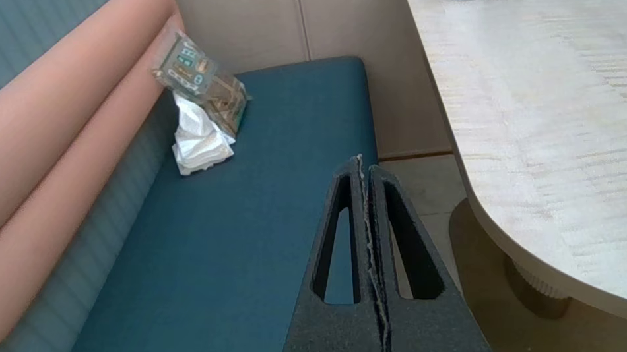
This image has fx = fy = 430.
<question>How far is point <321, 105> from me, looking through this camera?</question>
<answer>126.2 cm.</answer>
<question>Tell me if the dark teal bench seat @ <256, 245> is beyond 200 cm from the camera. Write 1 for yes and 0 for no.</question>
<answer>0</answer>
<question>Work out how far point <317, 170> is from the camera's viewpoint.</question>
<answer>101.5 cm.</answer>
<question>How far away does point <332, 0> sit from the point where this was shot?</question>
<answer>144.6 cm.</answer>
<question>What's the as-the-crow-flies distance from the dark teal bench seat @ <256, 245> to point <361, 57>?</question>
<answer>96.0 cm.</answer>
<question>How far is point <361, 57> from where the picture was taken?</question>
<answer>157.1 cm.</answer>
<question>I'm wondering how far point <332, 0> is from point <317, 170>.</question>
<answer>71.7 cm.</answer>
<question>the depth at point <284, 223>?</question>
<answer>89.3 cm.</answer>
